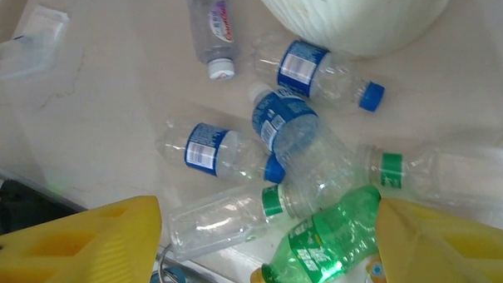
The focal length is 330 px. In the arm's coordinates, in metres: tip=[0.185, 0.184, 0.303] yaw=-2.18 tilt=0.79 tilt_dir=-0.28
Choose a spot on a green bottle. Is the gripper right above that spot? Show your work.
Green bottle: pixel (328, 242)
Spot straight below the gripper: (345, 196)
Error right in the image ≈ -0.016 m
Error up in the image ≈ -0.042 m
Image right, in the arm's axes = (cos(yaw), sin(yaw)) = (cos(-2.18), sin(-2.18)) = (-0.572, -0.820)
Image up, in the arm's axes = (-sin(yaw), cos(yaw)) = (0.820, -0.572)
Move = error right × image right + error up × image up = -0.016 × (-0.572, -0.820) + (-0.042) × (0.820, -0.572) = (-0.025, 0.037) m
Goal = tip + move = (0.185, 0.184) + (-0.025, 0.037) = (0.160, 0.221) m
Length of the move = √((-0.025)² + 0.037²) = 0.045 m
Lined up (within 0.02 m)? 0.045 ≥ 0.02, so no
